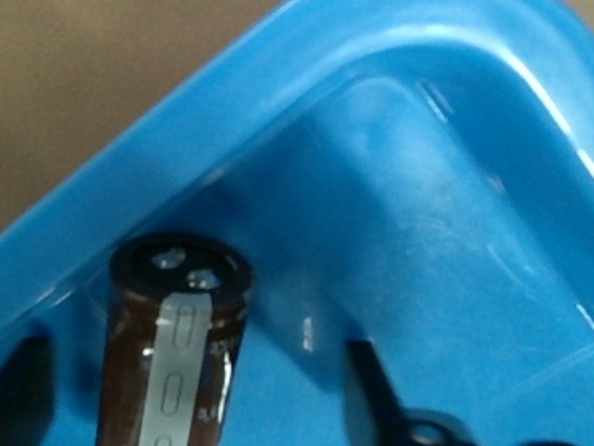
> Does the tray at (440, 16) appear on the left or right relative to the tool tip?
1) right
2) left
1
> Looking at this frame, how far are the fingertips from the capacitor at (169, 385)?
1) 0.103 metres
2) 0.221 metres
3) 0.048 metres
3
